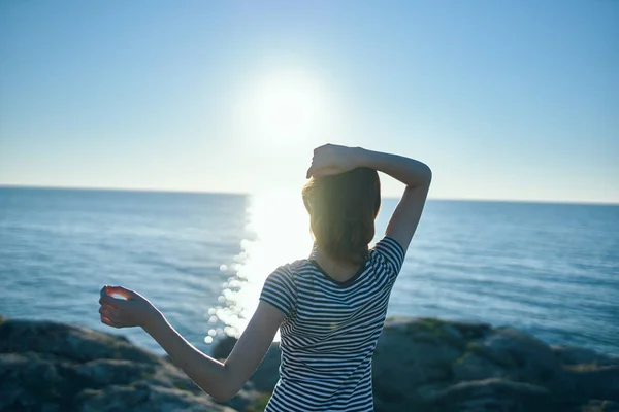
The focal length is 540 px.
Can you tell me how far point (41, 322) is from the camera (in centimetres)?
773

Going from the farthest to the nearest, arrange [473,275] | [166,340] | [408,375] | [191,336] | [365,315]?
[473,275] → [191,336] → [408,375] → [365,315] → [166,340]

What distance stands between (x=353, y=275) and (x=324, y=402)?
57 cm

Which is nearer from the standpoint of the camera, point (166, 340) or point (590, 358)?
point (166, 340)

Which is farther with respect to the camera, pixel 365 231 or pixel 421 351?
pixel 421 351

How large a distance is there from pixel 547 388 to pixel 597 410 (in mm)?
748

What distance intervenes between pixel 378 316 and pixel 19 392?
557 centimetres

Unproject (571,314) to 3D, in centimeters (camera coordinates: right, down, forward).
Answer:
(1327, 552, 2719)

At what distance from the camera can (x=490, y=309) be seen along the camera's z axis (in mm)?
28750

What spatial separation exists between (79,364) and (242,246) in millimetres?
57644

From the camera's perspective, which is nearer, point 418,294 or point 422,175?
point 422,175

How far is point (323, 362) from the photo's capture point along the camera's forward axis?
7.66 ft

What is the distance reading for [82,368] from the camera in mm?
6785

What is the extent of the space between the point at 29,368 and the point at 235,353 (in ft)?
18.8

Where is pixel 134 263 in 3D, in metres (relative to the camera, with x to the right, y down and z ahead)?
(-13.49, 4.42, 41.31)

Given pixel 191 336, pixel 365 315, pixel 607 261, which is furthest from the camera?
pixel 607 261

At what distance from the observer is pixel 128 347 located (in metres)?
7.77

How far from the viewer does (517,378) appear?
8.19 meters

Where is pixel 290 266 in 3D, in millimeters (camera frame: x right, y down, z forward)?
(-79, 251, 2229)

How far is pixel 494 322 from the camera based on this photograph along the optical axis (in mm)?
25672

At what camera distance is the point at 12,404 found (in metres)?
6.17

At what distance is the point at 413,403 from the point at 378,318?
5.88 metres

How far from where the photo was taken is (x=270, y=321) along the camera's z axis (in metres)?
2.11
